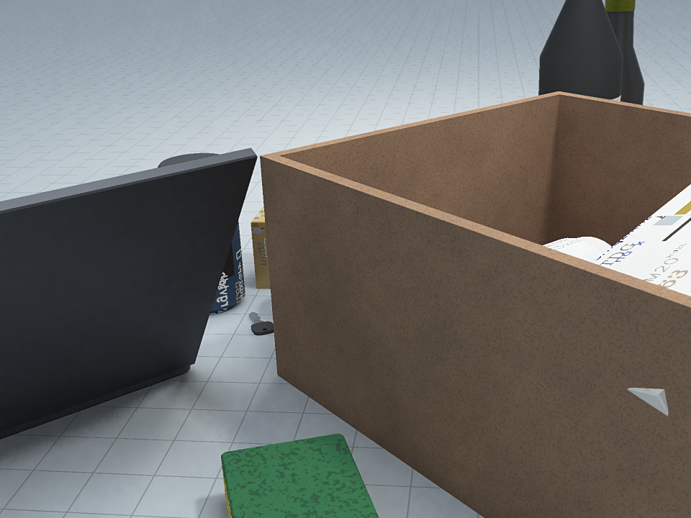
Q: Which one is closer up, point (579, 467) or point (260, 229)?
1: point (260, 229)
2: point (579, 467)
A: 2: point (579, 467)
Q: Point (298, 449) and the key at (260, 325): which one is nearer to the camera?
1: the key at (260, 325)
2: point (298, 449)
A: 2: point (298, 449)
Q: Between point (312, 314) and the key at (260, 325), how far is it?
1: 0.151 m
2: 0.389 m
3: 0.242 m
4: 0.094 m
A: 1: 0.151 m
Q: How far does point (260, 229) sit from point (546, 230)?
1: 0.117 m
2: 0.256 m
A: 2: 0.256 m
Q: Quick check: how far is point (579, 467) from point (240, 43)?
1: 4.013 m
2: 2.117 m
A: 2: 2.117 m
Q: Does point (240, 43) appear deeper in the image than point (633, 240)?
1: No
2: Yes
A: 2: Yes
